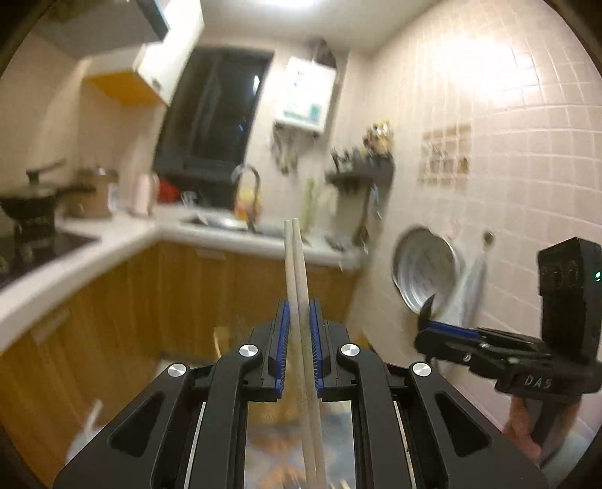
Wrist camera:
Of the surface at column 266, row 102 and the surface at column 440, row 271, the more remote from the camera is the surface at column 266, row 102.
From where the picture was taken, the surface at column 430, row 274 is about 71 centimetres away.
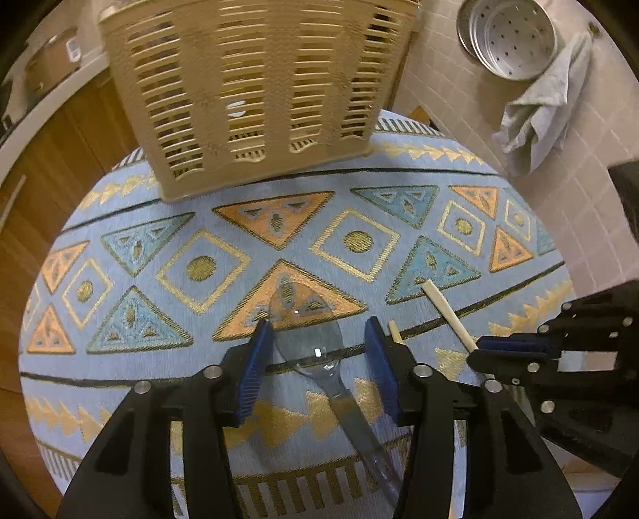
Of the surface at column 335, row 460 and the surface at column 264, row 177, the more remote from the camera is the surface at column 264, row 177.
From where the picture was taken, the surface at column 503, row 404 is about 5 centimetres away.
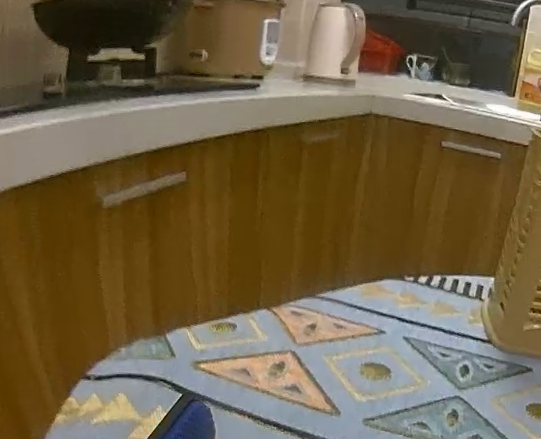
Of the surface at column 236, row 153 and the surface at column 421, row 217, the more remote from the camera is the surface at column 421, row 217.
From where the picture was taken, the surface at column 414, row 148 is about 114 centimetres away.
